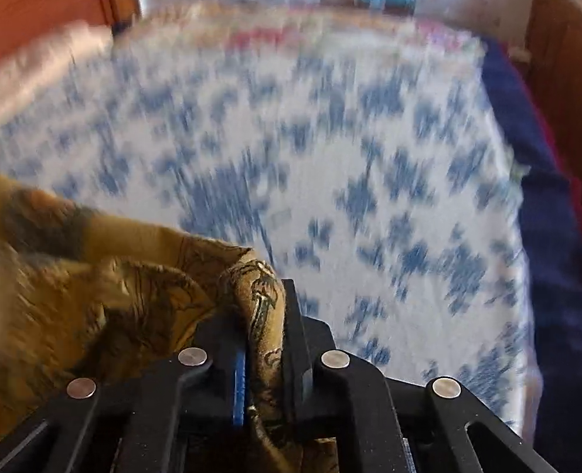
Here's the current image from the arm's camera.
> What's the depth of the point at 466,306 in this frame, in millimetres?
185 millimetres.
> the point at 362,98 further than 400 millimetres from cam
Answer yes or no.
No.
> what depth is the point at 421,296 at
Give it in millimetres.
192 millimetres.
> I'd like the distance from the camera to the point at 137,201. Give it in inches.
9.5 inches.
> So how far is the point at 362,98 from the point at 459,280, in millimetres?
197 millimetres.
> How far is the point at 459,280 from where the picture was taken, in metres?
0.196 metres.
